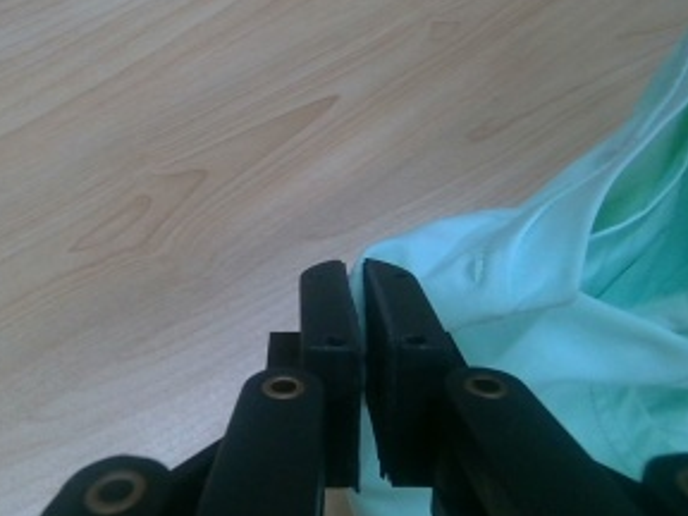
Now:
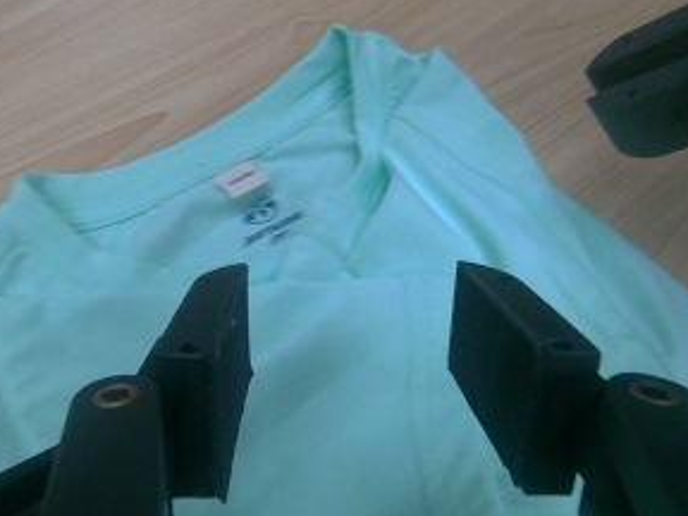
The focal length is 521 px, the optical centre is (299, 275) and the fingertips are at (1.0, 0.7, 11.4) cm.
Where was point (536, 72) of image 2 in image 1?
[626, 73]
